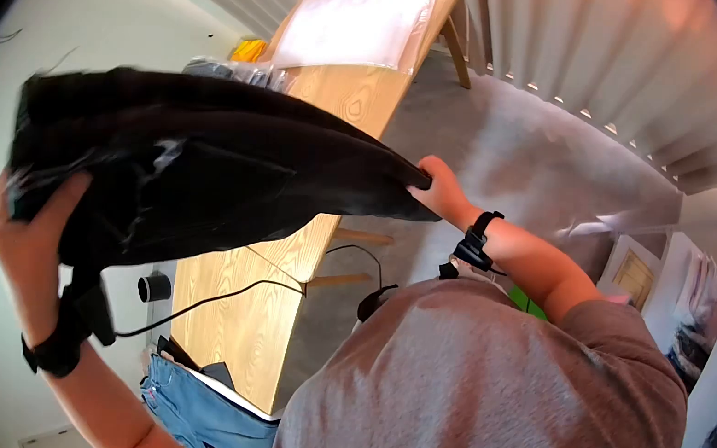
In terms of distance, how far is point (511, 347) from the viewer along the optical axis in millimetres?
171

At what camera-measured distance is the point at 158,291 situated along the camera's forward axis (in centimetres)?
197.7

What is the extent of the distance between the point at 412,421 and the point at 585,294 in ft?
0.903

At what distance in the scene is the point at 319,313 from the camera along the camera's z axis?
148.5 cm

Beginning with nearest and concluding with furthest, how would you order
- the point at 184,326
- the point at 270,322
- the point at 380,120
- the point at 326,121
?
the point at 326,121 → the point at 380,120 → the point at 270,322 → the point at 184,326

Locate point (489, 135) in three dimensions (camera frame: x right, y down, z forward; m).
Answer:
(0.634, -0.449, 1.246)

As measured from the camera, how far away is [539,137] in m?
1.170

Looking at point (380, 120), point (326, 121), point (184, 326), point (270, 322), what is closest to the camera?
point (326, 121)

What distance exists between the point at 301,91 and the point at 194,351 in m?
1.005

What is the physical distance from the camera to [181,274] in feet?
3.073

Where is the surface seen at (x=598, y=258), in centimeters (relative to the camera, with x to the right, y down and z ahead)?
(102.8, 11.7, 88.7)

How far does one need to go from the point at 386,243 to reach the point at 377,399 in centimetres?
124.2

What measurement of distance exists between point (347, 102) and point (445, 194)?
1.371 feet

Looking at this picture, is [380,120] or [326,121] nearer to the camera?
[326,121]

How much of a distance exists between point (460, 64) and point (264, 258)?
3.879 ft

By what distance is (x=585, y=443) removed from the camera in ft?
0.259

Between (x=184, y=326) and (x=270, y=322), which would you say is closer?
(x=270, y=322)

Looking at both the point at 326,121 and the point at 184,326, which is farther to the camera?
the point at 184,326

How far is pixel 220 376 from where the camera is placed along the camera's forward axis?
83.0 cm

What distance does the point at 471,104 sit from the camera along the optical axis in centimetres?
125.8

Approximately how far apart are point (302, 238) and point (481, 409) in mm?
630

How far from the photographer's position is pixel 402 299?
354 millimetres

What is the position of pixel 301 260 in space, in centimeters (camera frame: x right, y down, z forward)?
(-14.9, 9.5, 72.8)
